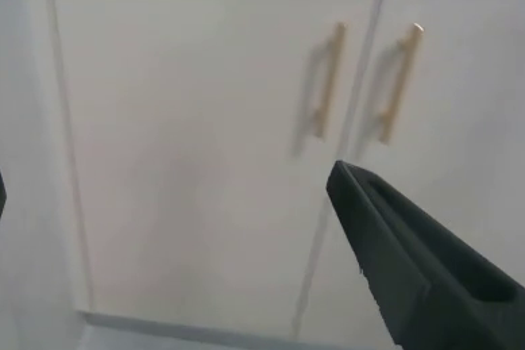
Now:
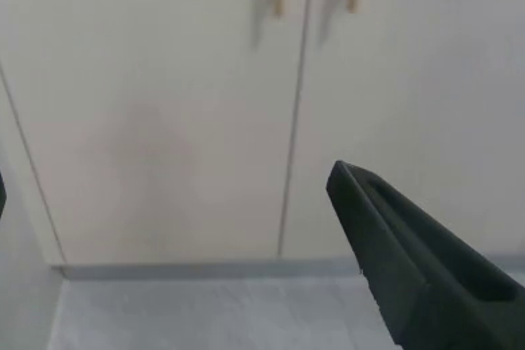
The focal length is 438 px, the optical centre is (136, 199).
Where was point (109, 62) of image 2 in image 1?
[166, 149]
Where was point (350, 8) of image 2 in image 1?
[383, 140]
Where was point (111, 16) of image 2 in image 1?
[173, 113]
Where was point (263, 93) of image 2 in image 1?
[298, 194]
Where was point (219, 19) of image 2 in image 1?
[267, 129]
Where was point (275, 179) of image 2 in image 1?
[299, 267]
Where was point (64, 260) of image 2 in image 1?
[91, 308]
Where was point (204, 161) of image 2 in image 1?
[236, 242]
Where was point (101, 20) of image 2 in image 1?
[165, 115]
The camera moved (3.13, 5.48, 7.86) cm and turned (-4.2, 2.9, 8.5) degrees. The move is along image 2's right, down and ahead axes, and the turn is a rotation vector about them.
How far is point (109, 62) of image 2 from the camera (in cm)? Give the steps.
In image 1: (166, 149)
Lens distortion: small
Without the rotation = (166, 149) rotated by (4.2, -2.9, -8.5) degrees = (134, 114)
Parallax in y = 114 - 62 = 52 px
Pixels from centre = 114 - 199 = -85 px
Depth = (focal length * move down - pixels from centre * move ahead) / parallax = (438 * 5.48 - (-85) * 7.86) / 52 = (2400.24 - (-668.1)) / 52 = 3068.34 / 52 = 59.0 cm
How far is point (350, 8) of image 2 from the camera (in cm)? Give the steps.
In image 1: (383, 140)
Lens distortion: small
Without the rotation = (383, 140) rotated by (4.2, -2.9, -8.5) degrees = (345, 75)
Parallax in y = 75 - 8 = 67 px
Pixels from centre = 75 - 199 = -124 px
Depth = (focal length * move down - pixels from centre * move ahead) / parallax = (438 * 5.48 - (-124) * 7.86) / 67 = (2400.24 - (-974.64)) / 67 = 3374.88 / 67 = 50.4 cm
